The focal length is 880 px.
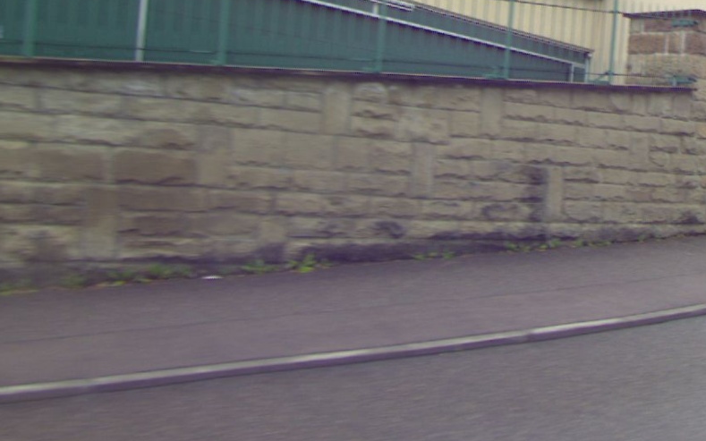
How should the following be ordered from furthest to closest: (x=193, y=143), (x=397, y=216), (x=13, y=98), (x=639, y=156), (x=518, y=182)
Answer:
1. (x=639, y=156)
2. (x=518, y=182)
3. (x=397, y=216)
4. (x=193, y=143)
5. (x=13, y=98)

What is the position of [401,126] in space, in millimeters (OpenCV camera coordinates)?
(499, -898, 8800)

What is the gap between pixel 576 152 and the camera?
984 centimetres

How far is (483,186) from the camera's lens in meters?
9.27

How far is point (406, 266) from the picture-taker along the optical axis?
8.37 metres

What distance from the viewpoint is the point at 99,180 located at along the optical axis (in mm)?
7773

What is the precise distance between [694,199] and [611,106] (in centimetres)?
194

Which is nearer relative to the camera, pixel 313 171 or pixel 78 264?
pixel 78 264

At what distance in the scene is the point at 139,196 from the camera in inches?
313

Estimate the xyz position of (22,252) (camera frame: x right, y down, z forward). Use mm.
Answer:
(-2611, 221, 7671)

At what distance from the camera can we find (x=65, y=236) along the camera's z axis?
7.80 metres

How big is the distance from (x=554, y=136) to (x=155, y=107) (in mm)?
4316

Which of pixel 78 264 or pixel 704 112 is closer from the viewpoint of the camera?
pixel 78 264

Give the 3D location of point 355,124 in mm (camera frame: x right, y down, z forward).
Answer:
(44, -900, 8610)

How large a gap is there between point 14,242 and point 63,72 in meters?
1.38

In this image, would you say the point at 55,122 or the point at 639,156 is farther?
the point at 639,156

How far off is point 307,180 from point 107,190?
5.71 feet

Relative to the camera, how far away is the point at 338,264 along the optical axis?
8.33 metres

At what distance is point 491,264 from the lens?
842cm

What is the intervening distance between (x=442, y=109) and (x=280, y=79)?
1744 mm

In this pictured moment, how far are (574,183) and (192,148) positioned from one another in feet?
14.1

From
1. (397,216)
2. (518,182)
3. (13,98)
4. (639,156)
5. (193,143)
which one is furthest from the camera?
(639,156)

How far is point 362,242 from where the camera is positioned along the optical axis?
8.69 metres
